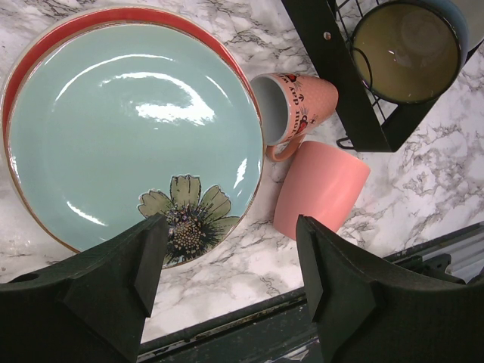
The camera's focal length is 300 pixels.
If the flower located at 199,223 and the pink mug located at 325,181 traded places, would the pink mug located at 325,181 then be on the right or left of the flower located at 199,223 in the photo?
left
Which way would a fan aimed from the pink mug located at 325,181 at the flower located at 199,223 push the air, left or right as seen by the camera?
left
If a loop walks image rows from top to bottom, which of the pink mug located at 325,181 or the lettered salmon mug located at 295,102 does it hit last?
the pink mug
